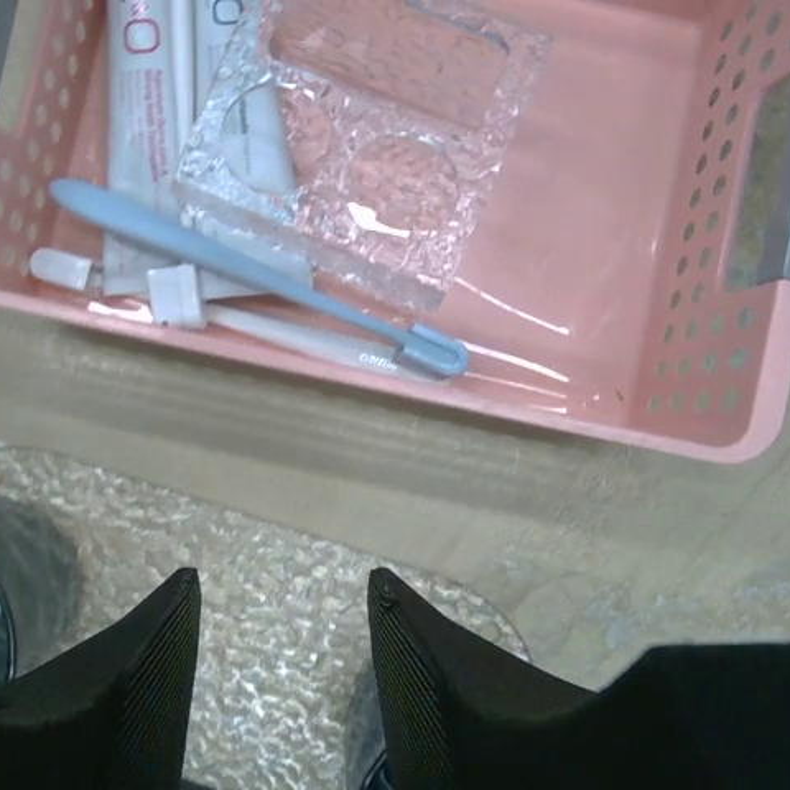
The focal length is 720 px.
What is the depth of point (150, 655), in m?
0.094
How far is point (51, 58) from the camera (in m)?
0.285
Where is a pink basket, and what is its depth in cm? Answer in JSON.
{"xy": [634, 353], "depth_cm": 31.6}
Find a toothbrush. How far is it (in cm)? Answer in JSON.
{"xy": [430, 353], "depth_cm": 28.8}
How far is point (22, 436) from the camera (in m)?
0.318
